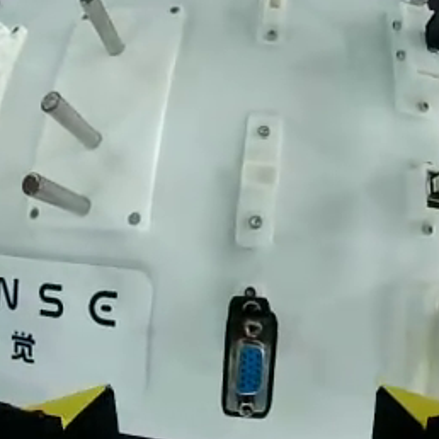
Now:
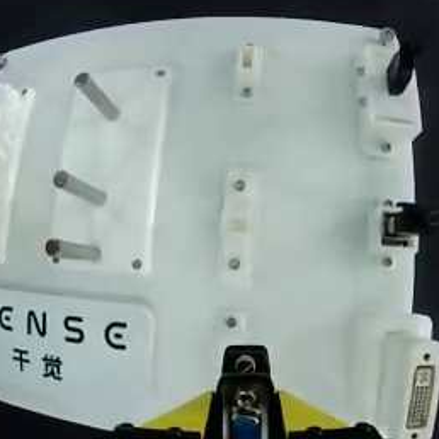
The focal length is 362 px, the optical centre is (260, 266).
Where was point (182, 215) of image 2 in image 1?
[192, 163]
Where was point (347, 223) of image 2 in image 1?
[382, 185]
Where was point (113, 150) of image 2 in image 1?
[113, 87]
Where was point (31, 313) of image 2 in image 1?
[0, 281]
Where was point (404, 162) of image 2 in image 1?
out of view
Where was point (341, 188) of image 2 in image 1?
[375, 144]
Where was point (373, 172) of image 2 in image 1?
[409, 132]
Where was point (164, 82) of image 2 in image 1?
[178, 19]
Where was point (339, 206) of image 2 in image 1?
[374, 164]
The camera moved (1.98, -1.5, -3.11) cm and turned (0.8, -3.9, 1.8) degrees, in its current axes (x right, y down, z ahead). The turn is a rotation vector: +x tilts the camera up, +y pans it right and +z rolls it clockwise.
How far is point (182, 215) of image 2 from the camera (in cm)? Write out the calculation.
Match in image 1: (192, 163)
Lens distortion: too large to triangulate
Depth ≈ 18.3 cm
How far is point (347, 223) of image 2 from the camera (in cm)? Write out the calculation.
Match in image 1: (382, 185)
Lens distortion: too large to triangulate
Depth ≈ 18.2 cm
